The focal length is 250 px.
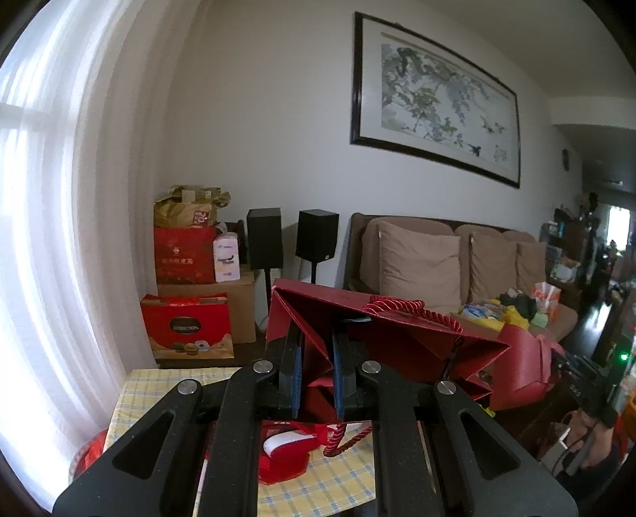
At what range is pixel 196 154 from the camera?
3.311 feet

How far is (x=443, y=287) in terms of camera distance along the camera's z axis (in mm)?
1137

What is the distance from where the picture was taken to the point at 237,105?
0.997m

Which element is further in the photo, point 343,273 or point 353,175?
point 343,273

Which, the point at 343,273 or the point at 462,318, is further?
the point at 343,273

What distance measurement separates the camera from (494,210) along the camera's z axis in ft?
5.138

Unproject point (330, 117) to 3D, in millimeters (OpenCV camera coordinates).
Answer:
(66, -737, 1141)

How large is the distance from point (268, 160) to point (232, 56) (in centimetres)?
63.7

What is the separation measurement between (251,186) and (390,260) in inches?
30.01

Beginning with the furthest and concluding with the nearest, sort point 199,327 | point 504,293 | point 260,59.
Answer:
point 504,293 > point 260,59 > point 199,327

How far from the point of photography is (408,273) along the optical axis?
1095 mm

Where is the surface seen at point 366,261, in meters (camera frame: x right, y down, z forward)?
(0.247, 0.013, 1.245)

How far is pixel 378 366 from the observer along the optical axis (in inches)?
2.96

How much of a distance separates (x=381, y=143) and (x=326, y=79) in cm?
47.6

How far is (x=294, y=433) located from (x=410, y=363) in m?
0.311

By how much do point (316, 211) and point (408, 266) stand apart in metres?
0.504

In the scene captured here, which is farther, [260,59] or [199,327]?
[260,59]

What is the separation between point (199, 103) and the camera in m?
0.929

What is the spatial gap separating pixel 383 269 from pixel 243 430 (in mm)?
1128

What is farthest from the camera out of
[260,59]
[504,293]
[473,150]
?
[473,150]

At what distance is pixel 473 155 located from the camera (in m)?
1.405

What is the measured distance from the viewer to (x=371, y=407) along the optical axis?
0.204 ft

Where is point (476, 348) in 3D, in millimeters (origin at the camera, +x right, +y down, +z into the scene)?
(83, 47, 104)
